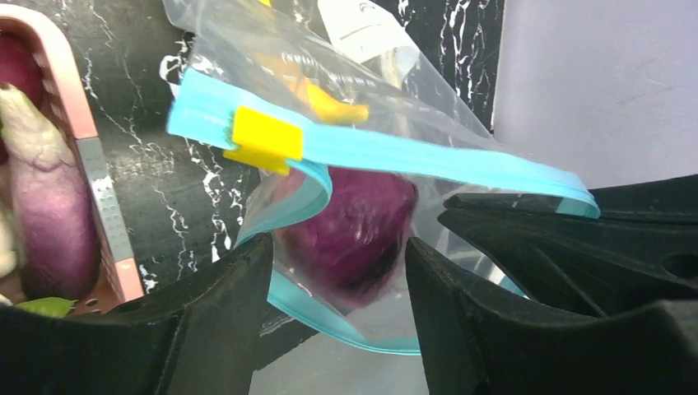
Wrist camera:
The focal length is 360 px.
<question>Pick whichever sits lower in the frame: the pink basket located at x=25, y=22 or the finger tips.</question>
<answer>the finger tips</answer>
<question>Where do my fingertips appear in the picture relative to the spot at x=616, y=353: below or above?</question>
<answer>above</answer>
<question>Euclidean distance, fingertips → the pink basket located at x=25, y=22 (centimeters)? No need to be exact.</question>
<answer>roughly 18 centimeters</answer>
